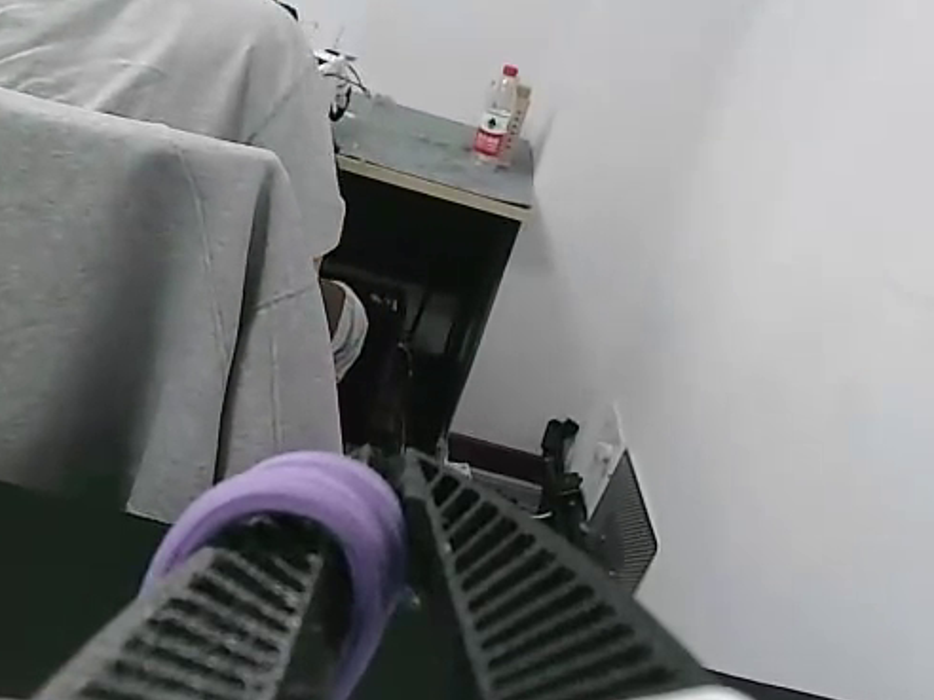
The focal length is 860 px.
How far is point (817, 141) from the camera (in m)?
1.156
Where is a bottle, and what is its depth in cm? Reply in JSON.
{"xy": [502, 99], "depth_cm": 181.8}
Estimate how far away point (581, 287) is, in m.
1.885
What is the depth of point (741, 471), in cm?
110.9
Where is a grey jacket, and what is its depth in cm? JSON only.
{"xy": [118, 340], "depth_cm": 71.4}
